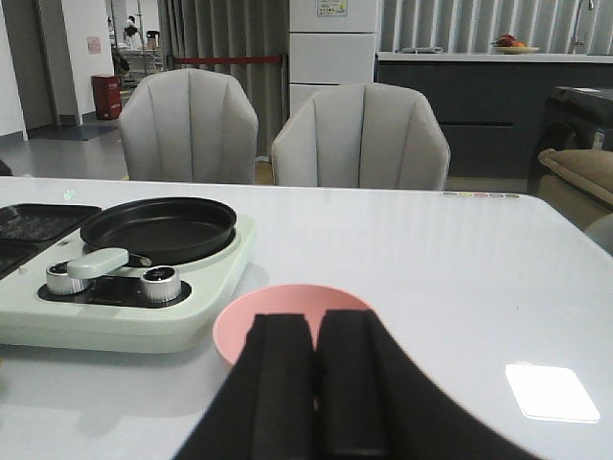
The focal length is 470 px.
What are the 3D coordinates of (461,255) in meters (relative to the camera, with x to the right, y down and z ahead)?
(0.211, 0.049, 0.636)

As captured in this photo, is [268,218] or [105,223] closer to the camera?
[105,223]

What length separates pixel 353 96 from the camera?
1.36 m

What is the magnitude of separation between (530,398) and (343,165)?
1.02 meters

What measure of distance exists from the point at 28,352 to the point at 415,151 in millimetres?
1043

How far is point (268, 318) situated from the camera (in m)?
0.11

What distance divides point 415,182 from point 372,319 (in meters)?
1.20

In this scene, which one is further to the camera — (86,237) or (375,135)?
(375,135)

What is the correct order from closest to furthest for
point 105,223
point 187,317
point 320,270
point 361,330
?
point 361,330 < point 187,317 < point 105,223 < point 320,270

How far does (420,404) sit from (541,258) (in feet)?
2.07

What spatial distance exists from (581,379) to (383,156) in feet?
3.20

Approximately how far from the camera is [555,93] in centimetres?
205.2

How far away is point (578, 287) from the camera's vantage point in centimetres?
55.6

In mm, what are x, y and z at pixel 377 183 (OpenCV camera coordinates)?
(211, -100, 1343)

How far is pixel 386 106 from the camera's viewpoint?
52.18 inches

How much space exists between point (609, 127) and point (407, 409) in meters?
1.87

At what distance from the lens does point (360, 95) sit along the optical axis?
1361 mm

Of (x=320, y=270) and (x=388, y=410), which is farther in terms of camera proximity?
(x=320, y=270)

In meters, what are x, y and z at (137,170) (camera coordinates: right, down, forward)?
(-0.600, -0.175, 1.706)

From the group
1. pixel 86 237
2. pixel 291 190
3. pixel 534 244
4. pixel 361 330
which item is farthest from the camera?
pixel 291 190

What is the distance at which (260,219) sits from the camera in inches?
29.47

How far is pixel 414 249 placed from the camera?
651mm

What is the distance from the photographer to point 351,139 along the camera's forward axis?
1357 mm
